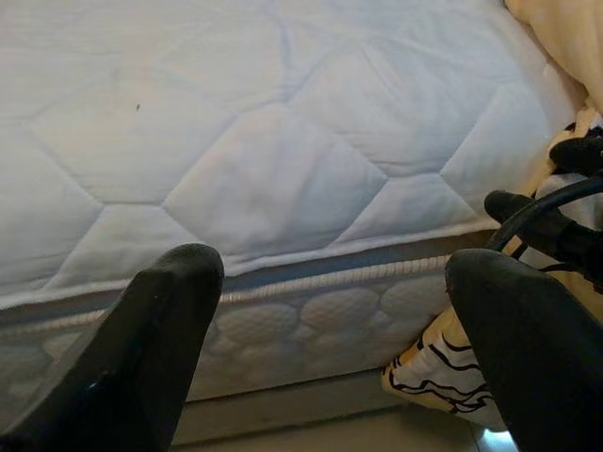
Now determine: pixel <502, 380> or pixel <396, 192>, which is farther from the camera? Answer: pixel <396, 192>
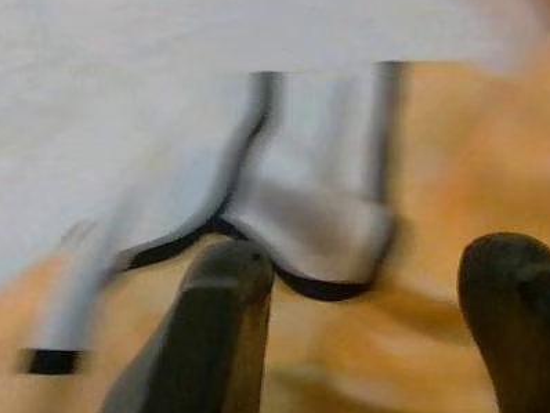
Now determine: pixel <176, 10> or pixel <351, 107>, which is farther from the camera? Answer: pixel <176, 10>
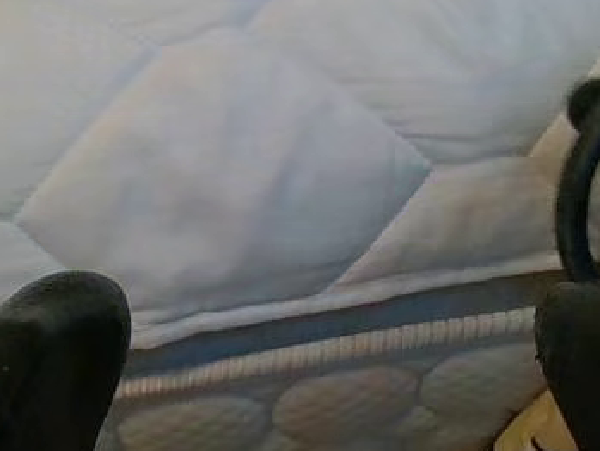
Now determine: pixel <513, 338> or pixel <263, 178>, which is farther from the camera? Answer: pixel <513, 338>
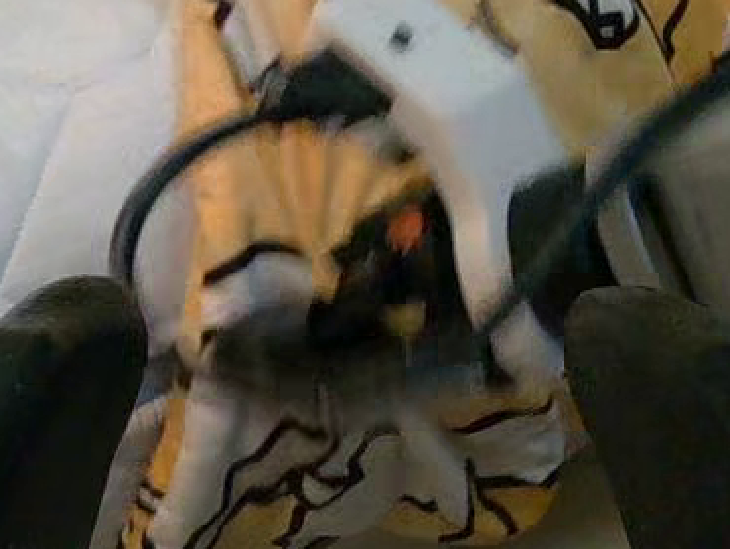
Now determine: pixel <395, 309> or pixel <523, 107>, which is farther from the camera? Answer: pixel <395, 309>
